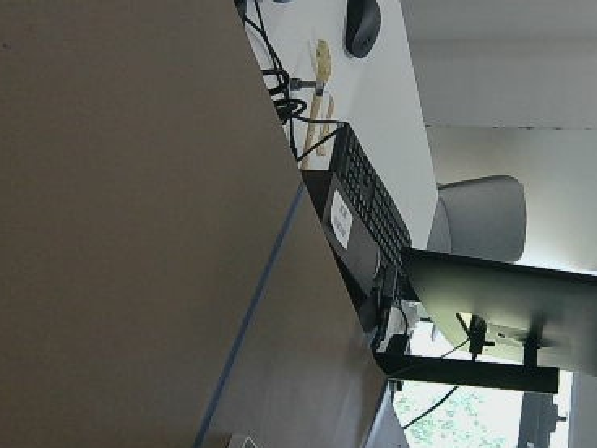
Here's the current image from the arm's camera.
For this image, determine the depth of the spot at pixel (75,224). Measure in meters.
about 0.453 meters

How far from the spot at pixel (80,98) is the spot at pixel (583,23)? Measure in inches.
about 86.9 inches

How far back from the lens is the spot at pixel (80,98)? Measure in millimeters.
about 451 millimeters

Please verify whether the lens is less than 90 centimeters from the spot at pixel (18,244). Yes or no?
yes

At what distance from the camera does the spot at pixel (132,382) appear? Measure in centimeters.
about 51.2 centimeters

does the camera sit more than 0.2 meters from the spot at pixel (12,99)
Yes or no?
yes

